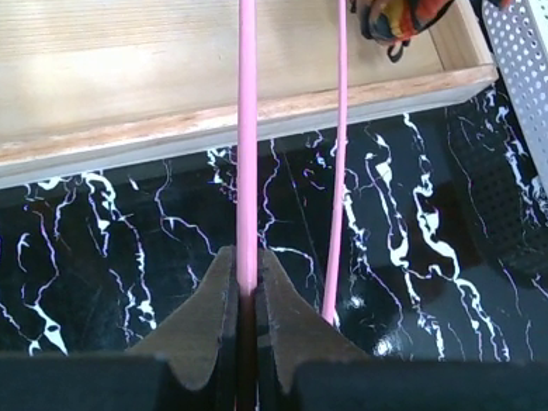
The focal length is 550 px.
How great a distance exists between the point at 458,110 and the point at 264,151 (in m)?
0.21

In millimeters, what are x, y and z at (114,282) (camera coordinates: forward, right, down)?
(404, -118, 57)

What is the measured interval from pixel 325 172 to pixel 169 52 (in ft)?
0.55

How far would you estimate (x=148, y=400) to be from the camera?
3.3cm

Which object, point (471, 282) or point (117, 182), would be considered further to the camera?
point (471, 282)

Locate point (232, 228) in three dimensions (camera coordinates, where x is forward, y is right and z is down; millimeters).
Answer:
(443, -34, 18)

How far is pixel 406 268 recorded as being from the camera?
48.0 centimetres

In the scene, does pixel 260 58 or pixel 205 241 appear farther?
pixel 260 58

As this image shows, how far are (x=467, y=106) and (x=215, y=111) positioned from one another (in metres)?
0.27

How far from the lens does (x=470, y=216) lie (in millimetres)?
514

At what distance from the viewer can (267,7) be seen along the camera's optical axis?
1.631 feet

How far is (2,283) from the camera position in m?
0.38

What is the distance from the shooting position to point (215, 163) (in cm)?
45.1

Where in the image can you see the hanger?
(245, 102)

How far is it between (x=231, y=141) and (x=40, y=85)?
6.13 inches

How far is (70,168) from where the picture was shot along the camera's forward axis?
0.40 m

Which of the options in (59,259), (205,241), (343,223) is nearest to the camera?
(59,259)

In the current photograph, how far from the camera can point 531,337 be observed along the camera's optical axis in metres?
0.50
